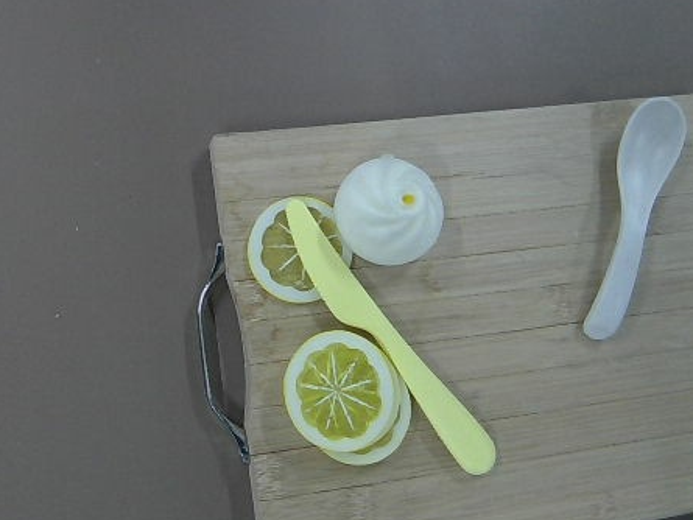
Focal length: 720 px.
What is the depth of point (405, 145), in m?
0.43
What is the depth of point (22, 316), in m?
0.39
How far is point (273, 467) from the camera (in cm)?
37.1
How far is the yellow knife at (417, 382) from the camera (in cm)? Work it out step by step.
True size ~ 16.8 cm
Edges: (288, 221), (488, 471)
Apparent size = sqrt((488 - 288)**2 + (471 - 221)**2) = 320 px
Depth = focal length * true size / apparent size = 720 * 16.8 / 320 = 37.8 cm
